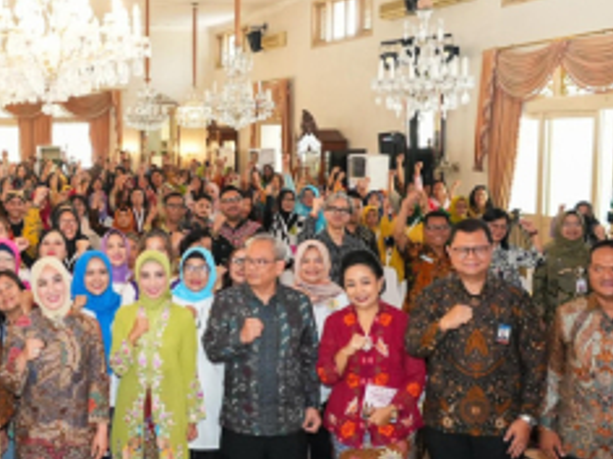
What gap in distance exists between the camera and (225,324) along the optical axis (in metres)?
3.82

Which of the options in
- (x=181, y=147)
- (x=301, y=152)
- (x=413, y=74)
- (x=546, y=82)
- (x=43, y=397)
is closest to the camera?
(x=43, y=397)

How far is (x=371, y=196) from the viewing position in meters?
8.73

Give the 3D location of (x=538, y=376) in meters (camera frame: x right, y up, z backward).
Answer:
(0.89, -0.59, -3.76)

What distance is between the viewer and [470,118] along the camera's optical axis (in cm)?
1244

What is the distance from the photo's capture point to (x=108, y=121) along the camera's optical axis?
20893mm

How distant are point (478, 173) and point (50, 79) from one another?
745 cm

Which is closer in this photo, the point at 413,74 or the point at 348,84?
the point at 413,74

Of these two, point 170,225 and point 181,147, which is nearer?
point 170,225

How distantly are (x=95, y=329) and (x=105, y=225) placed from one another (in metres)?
4.54

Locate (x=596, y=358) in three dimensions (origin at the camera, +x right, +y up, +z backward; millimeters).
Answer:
(1061, -500, -3645)

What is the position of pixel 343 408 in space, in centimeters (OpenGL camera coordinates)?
(15, -77, -390)

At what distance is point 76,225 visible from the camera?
5708mm

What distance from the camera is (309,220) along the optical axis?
24.9ft

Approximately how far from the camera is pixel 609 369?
362 cm

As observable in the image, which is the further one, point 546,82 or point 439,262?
point 546,82

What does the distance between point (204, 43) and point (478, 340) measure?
60.1 feet

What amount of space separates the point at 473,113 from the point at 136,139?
1106 centimetres

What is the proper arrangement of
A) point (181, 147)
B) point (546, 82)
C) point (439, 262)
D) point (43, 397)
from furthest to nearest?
point (181, 147) > point (546, 82) > point (439, 262) > point (43, 397)

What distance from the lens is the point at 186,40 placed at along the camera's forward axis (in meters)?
21.4

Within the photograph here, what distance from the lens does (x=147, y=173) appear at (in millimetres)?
12723

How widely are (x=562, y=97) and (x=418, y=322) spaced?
783cm

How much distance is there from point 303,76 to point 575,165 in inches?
256
